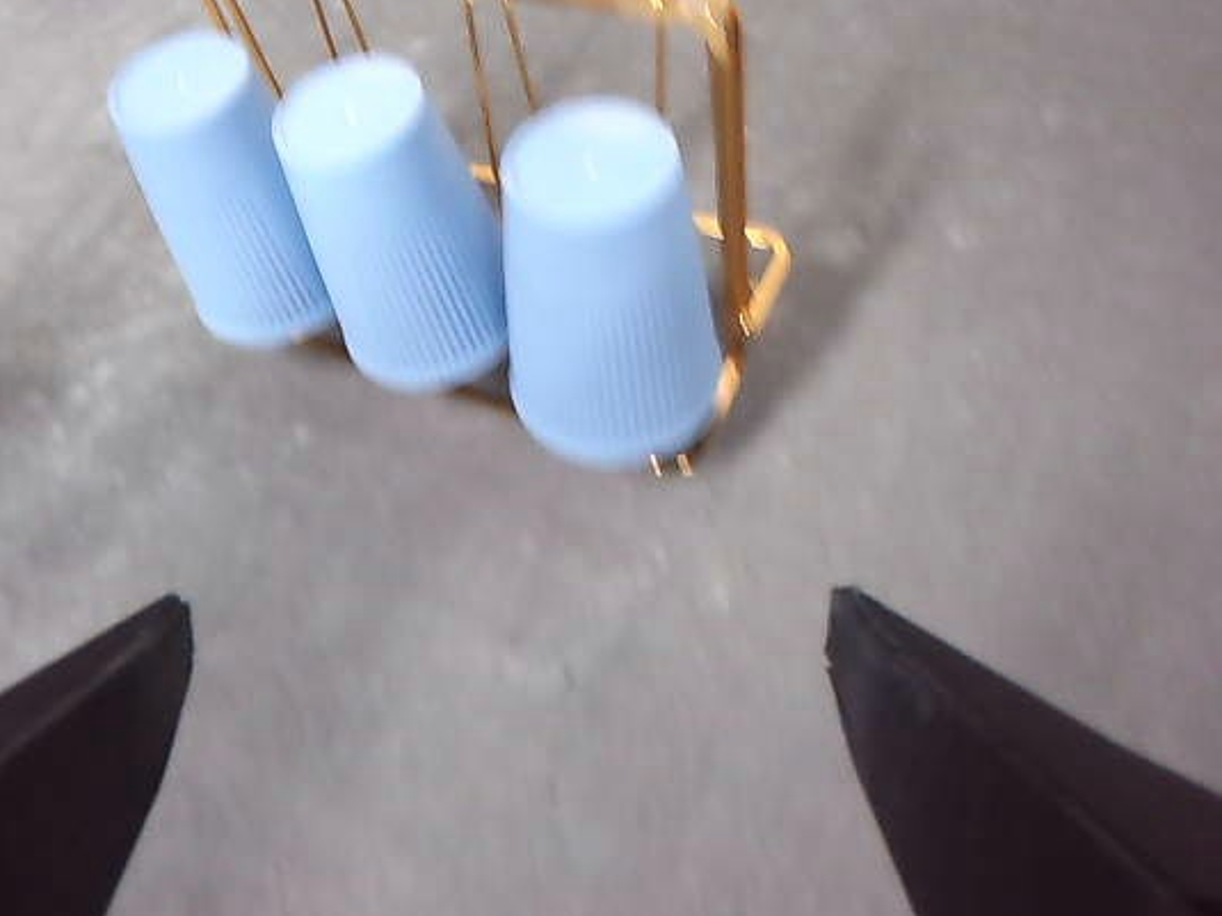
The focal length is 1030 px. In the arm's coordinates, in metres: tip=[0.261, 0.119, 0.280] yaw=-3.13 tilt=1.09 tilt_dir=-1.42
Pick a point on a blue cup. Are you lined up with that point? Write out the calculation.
Blue cup: at (188, 101)
Where the gripper would land if lowered vertically: below the image
Error right in the image ≈ -0.146 m
Error up in the image ≈ 0.271 m
Image right, in the arm's axes = (cos(yaw), sin(yaw)) = (cos(-3.13), sin(-3.13)) = (-1.000, -0.012)
Image up, in the arm's axes = (-sin(yaw), cos(yaw)) = (0.012, -1.000)
Move = error right × image right + error up × image up = -0.146 × (-1.000, -0.012) + 0.271 × (0.012, -1.000) = (0.149, -0.269) m
New position = tip + move = (0.261, 0.119) + (0.149, -0.269) = (0.410, -0.150) m
Length of the move = √(0.149² + (-0.269)²) = 0.308 m
Lined up (within 0.02 m)? 0.308 ≥ 0.02, so no
